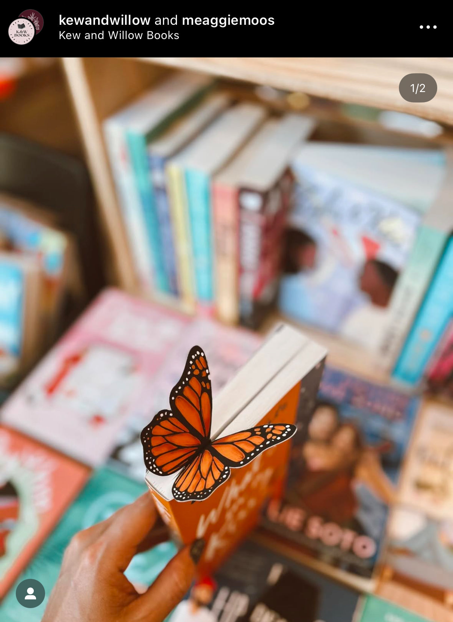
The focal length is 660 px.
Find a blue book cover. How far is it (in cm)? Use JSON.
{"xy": [345, 257], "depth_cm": 70.2}
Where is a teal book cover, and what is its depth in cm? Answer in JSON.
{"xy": [147, 206], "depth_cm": 72.5}
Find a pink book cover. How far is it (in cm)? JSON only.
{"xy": [227, 252], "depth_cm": 70.2}
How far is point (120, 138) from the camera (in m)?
0.674
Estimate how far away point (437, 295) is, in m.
0.638
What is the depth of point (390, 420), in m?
0.684
